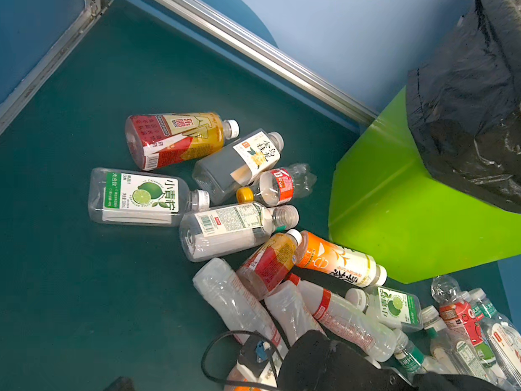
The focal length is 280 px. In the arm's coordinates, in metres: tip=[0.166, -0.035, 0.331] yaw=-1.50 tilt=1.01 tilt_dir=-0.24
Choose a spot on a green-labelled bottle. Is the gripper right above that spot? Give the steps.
Green-labelled bottle: at (141, 196)
Spot straight below the gripper: (159, 380)
Gap right in the picture ≈ -0.065 m
Gap up in the picture ≈ 0.206 m
Picture right, in the arm's axes = (cos(yaw), sin(yaw)) = (cos(-1.50), sin(-1.50)) = (0.071, -0.997)
Picture up, in the arm's axes = (-sin(yaw), cos(yaw)) = (0.997, 0.071)
Move = gap right · picture right + gap up · picture up = -0.065 · (0.071, -0.997) + 0.206 · (0.997, 0.071) = (0.201, 0.079) m
New position = tip + move = (0.166, -0.035) + (0.201, 0.079) = (0.367, 0.044) m
Length of the move = √(0.201² + 0.079²) = 0.216 m
Lined up (within 0.02 m)? 0.216 ≥ 0.02, so no
